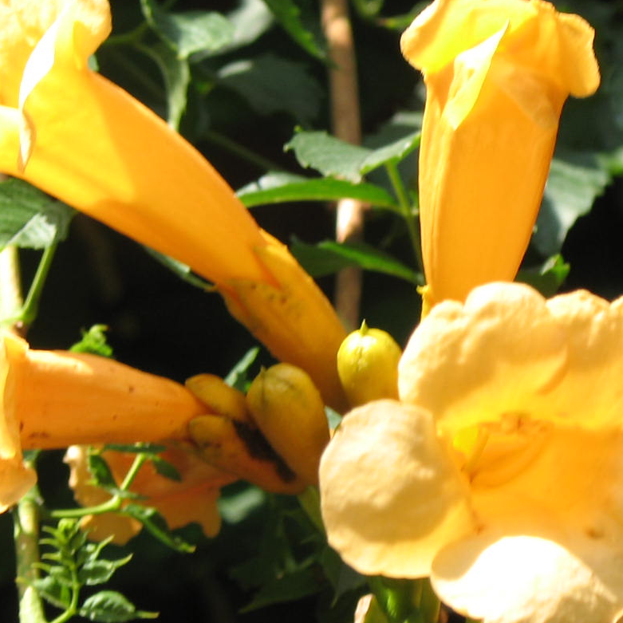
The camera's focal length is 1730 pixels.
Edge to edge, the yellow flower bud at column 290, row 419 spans 1 cm.
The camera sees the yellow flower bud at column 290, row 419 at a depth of 23 cm.
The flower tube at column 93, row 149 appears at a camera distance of 23 cm.
